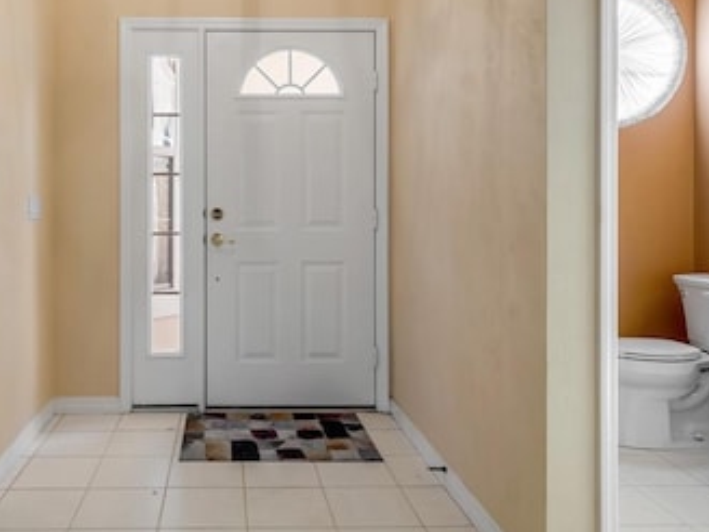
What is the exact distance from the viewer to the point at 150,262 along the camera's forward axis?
3.87 meters

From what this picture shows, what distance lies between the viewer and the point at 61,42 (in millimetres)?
3646

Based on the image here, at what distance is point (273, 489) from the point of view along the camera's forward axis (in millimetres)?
2966

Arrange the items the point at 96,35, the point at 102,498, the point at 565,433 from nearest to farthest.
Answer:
the point at 565,433 → the point at 102,498 → the point at 96,35

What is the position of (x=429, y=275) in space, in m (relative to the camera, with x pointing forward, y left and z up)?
(3.36, -0.32, -0.04)

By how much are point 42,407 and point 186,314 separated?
89 cm

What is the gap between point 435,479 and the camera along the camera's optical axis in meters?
3.19

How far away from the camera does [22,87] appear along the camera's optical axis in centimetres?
307

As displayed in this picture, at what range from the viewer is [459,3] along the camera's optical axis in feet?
9.27

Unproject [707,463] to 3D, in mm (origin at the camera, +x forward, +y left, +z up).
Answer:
(3546, -1517, -850)

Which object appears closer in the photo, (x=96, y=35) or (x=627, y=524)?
(x=627, y=524)

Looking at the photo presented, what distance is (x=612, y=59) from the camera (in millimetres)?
2072

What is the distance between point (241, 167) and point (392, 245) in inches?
36.9

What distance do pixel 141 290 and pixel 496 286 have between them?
2.11 metres

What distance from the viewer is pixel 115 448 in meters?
3.33

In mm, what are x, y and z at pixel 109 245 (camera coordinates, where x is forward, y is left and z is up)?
(3786, 1347, 110)

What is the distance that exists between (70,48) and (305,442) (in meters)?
2.41

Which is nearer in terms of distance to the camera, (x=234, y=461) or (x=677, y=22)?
(x=234, y=461)

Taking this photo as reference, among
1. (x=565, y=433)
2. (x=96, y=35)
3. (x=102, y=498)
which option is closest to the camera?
(x=565, y=433)

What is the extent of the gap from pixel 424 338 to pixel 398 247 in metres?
0.65

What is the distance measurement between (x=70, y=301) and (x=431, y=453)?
2.02m

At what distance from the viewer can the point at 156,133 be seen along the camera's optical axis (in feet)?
12.6
